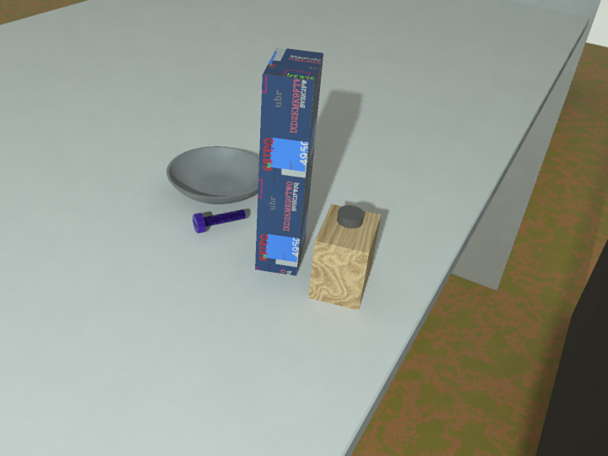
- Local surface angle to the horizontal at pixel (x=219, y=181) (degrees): 0
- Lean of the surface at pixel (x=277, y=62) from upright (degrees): 90
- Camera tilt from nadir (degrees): 54
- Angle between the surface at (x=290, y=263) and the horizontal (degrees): 90
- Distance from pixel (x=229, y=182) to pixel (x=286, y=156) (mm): 226
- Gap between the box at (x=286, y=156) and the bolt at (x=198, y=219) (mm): 29
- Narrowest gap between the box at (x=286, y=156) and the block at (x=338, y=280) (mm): 21
